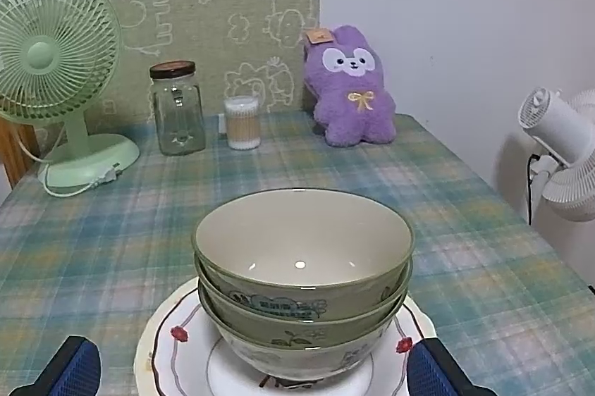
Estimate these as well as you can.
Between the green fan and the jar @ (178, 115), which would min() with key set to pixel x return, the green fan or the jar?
the green fan
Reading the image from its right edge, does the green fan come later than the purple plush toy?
yes
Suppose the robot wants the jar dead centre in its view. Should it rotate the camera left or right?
left
